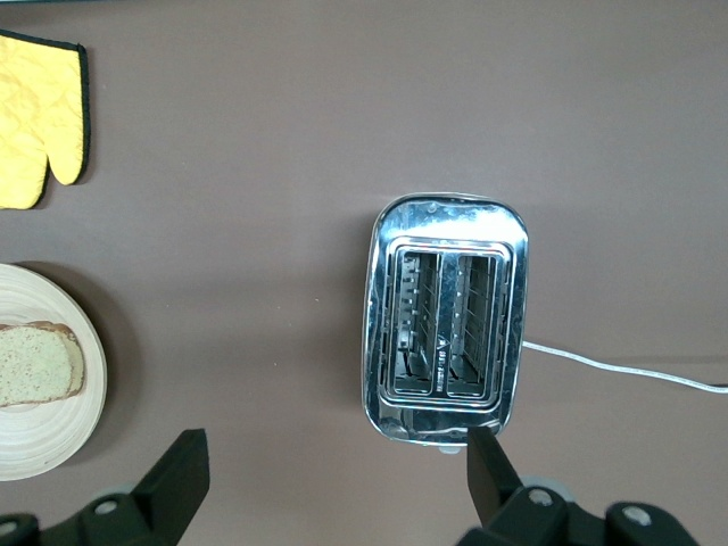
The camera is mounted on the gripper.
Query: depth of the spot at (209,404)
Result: From the viewpoint of this photo, the spot at (209,404) is 63 cm away.
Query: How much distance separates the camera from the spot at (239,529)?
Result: The distance from the camera to the spot at (239,529) comes out to 65 cm.
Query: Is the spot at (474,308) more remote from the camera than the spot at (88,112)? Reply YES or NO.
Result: NO.
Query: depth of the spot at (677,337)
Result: Relative to the camera, the spot at (677,337) sits at a depth of 60 cm.
